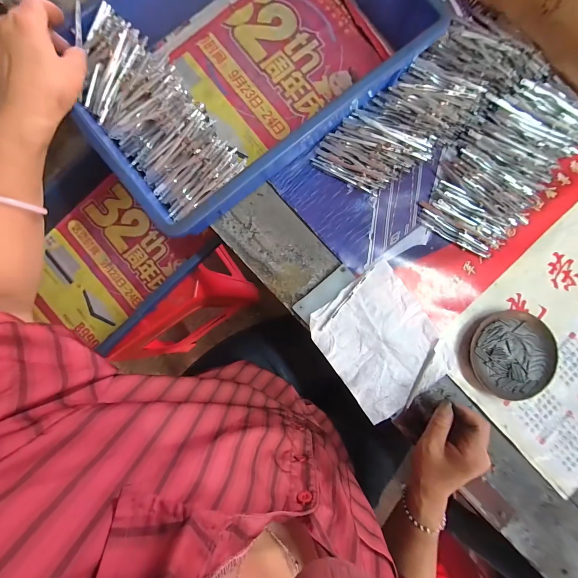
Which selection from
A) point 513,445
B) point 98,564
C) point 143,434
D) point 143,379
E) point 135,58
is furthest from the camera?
point 513,445

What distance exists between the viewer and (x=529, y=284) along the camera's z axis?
0.389 meters

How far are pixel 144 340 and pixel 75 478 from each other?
468 millimetres

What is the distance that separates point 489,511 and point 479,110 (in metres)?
0.557

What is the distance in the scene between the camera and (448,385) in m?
0.378

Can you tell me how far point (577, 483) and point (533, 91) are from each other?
1.780 ft

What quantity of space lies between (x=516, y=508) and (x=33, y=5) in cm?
80.7

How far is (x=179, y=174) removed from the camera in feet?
1.105

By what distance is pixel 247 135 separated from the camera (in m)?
0.390

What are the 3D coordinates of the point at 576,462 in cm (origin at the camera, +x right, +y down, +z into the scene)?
(39.2, 23.7, 37.4)

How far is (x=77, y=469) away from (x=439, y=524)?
39.4cm

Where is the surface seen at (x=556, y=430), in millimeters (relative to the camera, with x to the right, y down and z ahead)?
(370, 197, 380)

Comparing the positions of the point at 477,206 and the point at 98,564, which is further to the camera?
the point at 477,206

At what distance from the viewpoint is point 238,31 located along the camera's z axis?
39.9 cm

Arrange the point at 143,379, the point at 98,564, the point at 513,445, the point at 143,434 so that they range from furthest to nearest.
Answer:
1. the point at 513,445
2. the point at 143,379
3. the point at 143,434
4. the point at 98,564

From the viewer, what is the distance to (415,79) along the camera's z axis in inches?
15.30

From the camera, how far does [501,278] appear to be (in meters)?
0.391

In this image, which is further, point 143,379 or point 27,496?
point 143,379

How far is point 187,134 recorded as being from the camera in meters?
0.336

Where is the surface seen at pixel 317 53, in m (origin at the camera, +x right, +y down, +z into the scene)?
(0.042, -0.343, 0.399)

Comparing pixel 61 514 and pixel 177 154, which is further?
pixel 177 154

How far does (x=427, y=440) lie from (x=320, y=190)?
35.0 cm

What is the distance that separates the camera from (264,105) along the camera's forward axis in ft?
1.295
